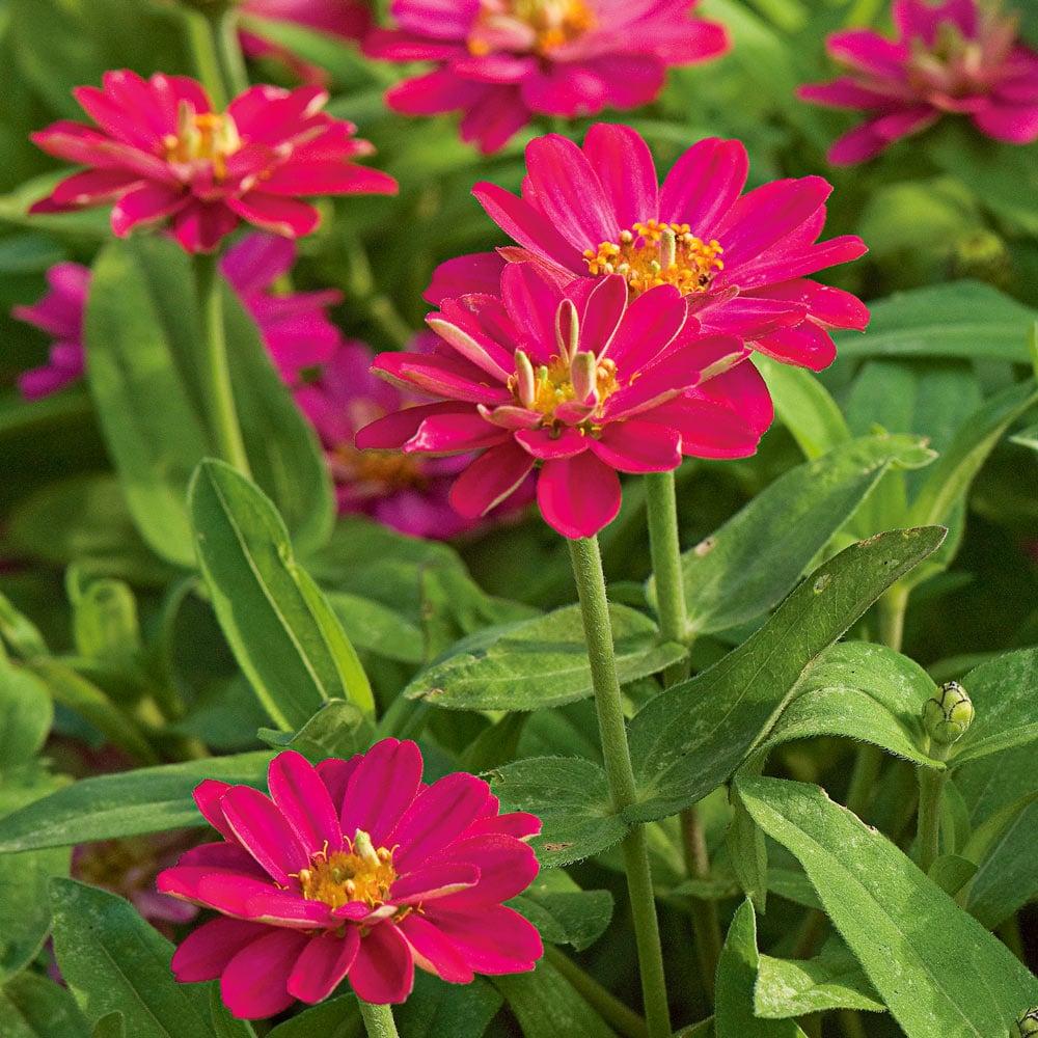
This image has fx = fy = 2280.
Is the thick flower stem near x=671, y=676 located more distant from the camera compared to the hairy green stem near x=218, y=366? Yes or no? no
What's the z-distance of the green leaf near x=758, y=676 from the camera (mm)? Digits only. 308
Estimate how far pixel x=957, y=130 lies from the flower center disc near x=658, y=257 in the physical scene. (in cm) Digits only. 20
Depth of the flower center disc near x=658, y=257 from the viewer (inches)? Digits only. 12
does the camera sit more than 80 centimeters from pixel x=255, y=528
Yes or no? no
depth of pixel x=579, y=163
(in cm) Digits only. 32
